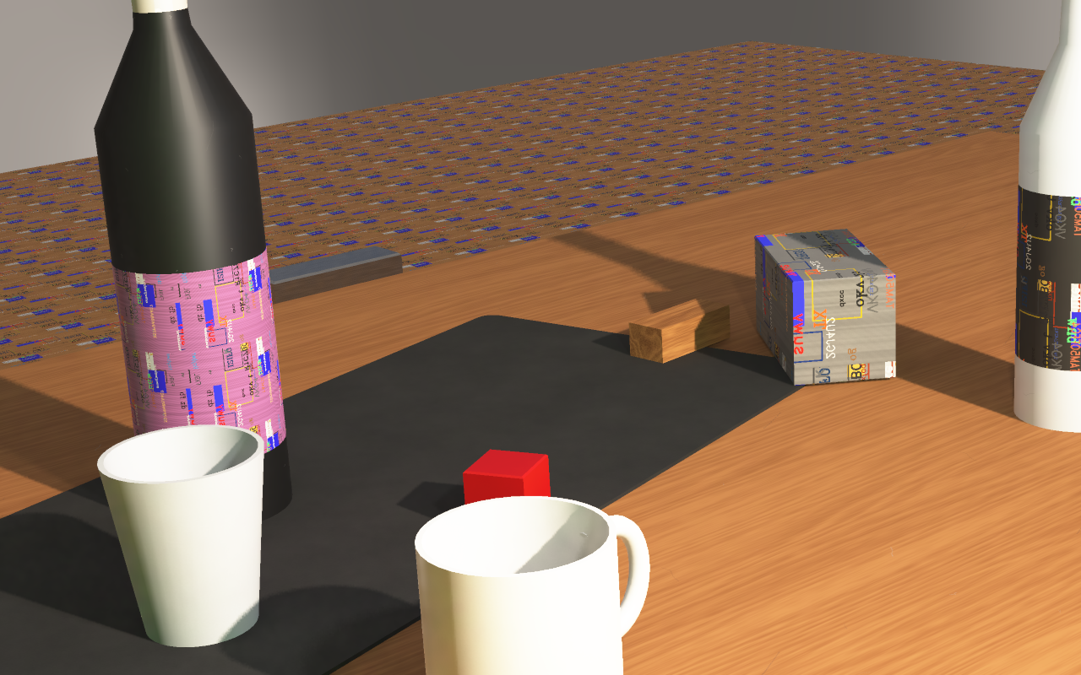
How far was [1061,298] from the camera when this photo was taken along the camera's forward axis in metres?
1.09

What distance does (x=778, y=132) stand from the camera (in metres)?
5.36

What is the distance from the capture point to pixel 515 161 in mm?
5165

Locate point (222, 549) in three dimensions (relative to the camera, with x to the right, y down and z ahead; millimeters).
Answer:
(-156, 104, 876)

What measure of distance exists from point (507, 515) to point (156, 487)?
0.561ft

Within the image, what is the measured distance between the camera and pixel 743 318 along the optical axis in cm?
138.8

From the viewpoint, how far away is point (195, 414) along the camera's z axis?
101.2 centimetres

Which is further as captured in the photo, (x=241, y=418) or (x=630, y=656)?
(x=241, y=418)

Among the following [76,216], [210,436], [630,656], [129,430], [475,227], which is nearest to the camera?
[630,656]

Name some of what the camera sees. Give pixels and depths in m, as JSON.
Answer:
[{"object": "cup", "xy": [190, 528], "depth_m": 0.864}, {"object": "block", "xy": [679, 330], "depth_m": 1.291}]

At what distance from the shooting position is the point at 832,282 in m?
1.20

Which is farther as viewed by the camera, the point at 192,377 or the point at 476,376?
the point at 476,376

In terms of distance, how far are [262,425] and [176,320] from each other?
83mm

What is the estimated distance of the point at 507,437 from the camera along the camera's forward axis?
3.791 ft

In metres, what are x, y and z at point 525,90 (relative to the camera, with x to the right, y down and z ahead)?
(-0.053, -0.883, 6.383)

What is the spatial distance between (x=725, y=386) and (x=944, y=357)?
0.544 ft

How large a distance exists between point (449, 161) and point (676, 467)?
13.728 ft

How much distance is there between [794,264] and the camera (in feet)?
4.07
